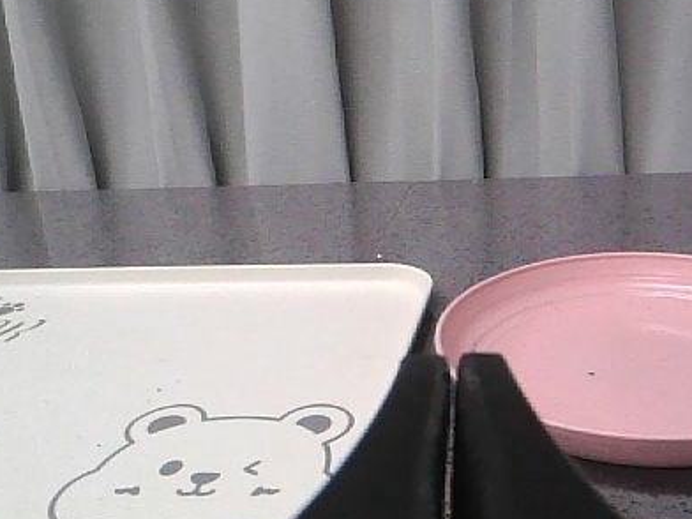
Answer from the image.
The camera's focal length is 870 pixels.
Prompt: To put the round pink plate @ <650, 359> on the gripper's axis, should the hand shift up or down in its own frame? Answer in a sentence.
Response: You'd move down.

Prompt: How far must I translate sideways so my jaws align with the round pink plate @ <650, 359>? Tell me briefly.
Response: 10.1cm to the right, more or less.

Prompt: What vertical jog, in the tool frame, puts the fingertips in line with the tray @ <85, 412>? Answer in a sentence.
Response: The gripper should go 17.7cm down.

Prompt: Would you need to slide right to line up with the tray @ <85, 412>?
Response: nope

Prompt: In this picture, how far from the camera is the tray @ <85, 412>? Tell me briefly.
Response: Around 42.5cm.

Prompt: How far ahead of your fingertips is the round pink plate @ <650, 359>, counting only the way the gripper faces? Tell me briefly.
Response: About 27.4cm.

